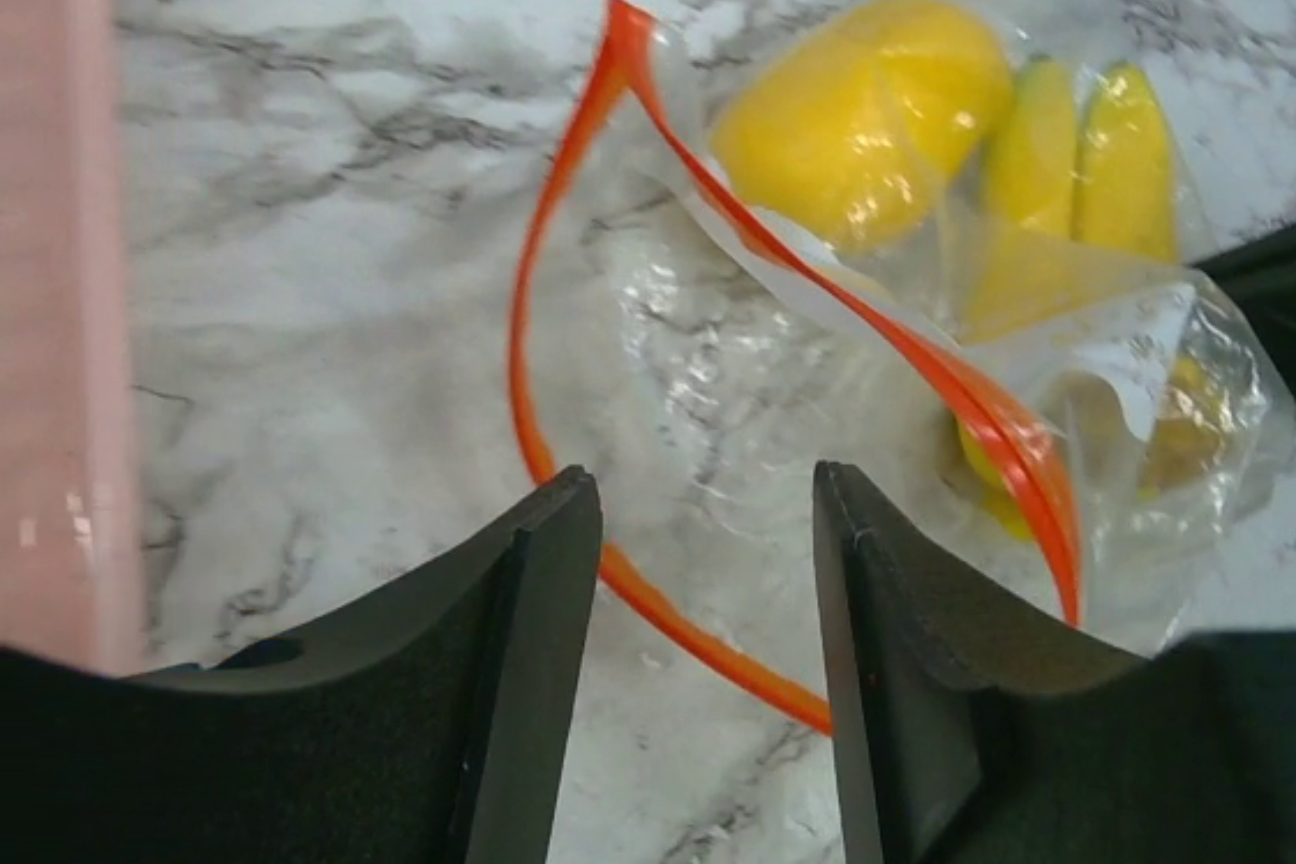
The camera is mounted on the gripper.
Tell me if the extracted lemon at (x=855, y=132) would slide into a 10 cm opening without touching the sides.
Yep

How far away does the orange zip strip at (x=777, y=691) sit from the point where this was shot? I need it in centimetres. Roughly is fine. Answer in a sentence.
The picture puts the orange zip strip at (x=777, y=691) at a depth of 26 cm.

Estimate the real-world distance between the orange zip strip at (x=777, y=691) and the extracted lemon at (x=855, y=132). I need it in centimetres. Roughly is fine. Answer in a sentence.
A string stretched from the orange zip strip at (x=777, y=691) to the extracted lemon at (x=855, y=132) would measure 16 cm.

